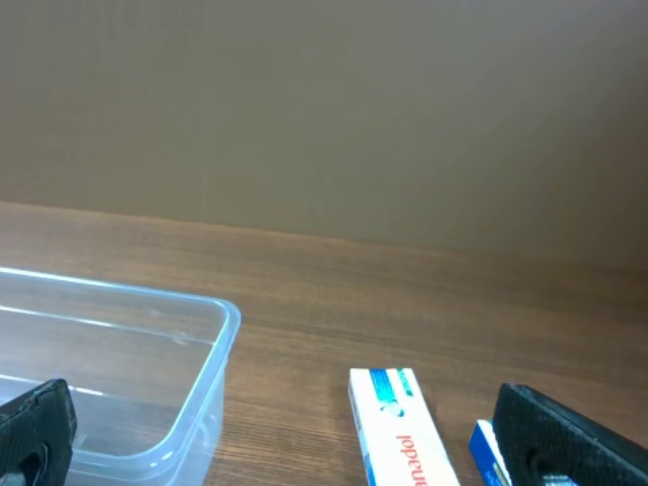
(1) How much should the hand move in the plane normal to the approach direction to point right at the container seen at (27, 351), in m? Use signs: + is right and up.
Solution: -0.235, -0.173
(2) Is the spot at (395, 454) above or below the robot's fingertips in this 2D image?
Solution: below
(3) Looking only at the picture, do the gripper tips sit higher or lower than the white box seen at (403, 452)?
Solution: higher
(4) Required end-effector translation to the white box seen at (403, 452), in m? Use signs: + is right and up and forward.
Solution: +0.069, -0.172, +0.131
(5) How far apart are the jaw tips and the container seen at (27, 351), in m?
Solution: 0.373
